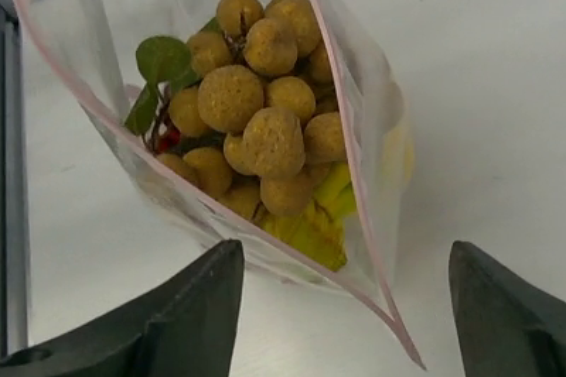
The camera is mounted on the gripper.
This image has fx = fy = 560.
In this wrist-cam shot, is the green leaf near 164,55 on the left or the right side of the fingers? -> left
